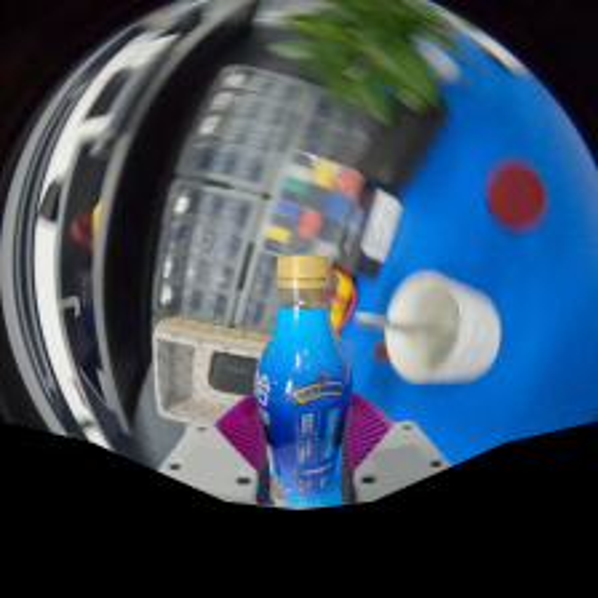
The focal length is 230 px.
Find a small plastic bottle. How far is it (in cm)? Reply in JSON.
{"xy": [303, 388], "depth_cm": 9.7}
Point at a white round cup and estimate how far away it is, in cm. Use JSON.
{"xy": [425, 297], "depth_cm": 17.9}
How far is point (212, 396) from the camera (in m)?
0.53
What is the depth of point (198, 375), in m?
0.50
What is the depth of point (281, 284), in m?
0.11
